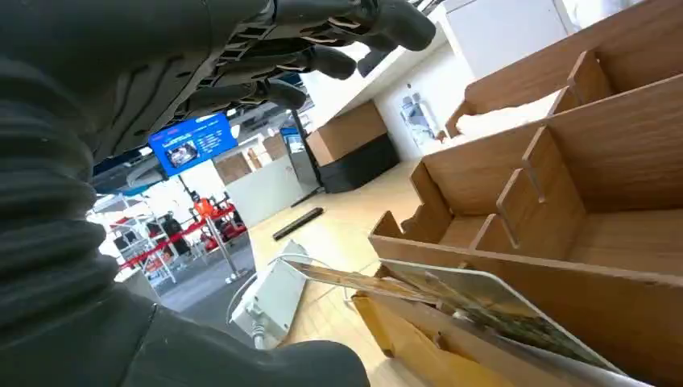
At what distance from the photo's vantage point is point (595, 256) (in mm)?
150

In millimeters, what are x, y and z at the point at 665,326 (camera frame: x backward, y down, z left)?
(-88, 34, -82)

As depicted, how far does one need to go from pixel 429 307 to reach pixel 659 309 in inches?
3.10

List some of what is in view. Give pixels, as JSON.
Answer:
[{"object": "printed card", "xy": [490, 310]}, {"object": "organiser", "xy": [597, 185]}]

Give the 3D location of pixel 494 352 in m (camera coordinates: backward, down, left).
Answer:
(-0.114, 0.052, -0.049)

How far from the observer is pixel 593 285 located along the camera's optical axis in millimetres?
99

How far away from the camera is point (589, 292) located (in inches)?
3.99

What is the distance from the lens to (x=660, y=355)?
0.308ft

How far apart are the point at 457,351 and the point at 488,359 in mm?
21

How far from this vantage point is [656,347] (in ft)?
0.307

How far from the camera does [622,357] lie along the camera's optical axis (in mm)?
105

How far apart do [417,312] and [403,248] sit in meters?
0.044

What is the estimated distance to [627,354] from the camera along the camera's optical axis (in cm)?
10.3

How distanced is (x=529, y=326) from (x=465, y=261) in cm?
5.4

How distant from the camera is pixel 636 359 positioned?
10.1cm
